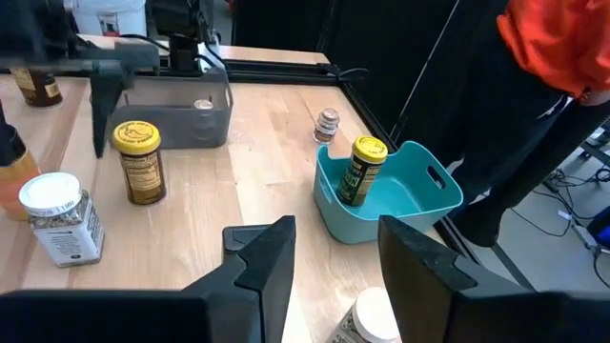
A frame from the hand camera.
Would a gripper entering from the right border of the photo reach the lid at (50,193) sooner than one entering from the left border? no
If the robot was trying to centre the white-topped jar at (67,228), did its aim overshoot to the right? yes
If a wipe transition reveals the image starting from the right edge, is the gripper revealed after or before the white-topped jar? before
